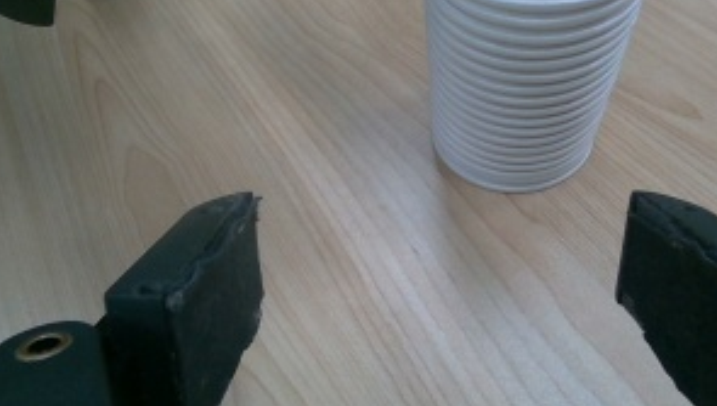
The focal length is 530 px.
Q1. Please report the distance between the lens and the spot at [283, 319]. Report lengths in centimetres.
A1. 20.6

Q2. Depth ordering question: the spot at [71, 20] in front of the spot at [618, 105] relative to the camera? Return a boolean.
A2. false

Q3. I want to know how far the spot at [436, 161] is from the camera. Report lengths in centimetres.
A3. 23.5

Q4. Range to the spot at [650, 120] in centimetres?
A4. 22.9

